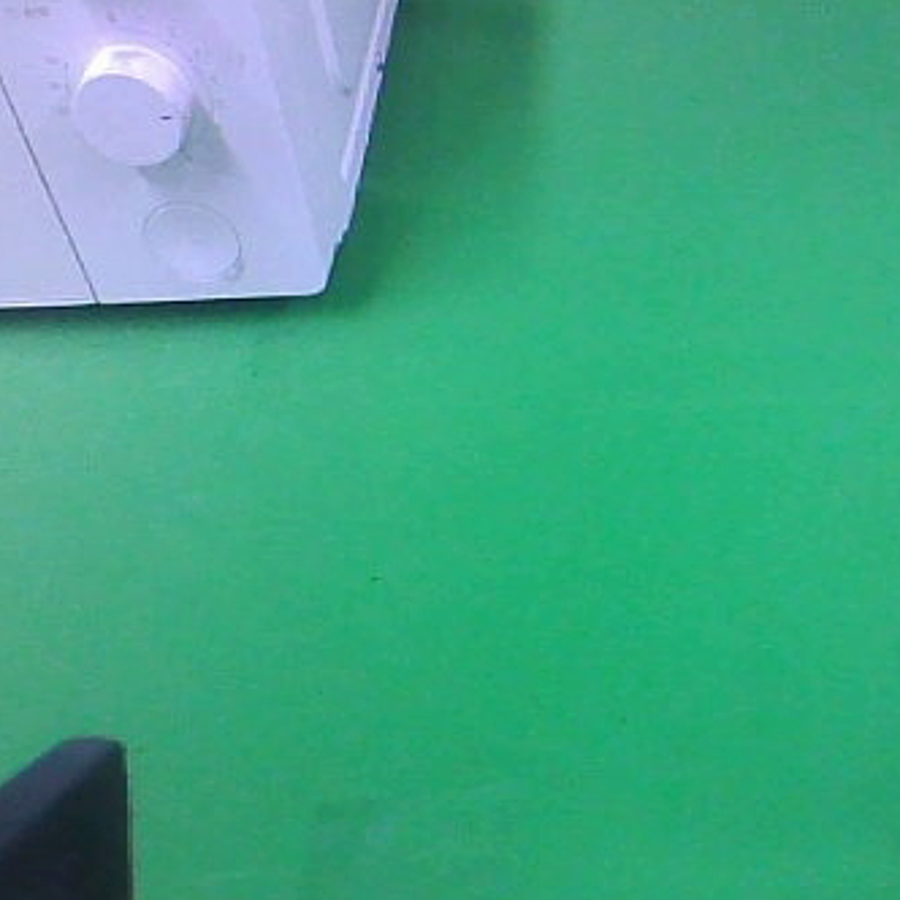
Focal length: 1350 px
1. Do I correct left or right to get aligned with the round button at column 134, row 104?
left
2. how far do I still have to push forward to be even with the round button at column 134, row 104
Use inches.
roughly 14.1 inches
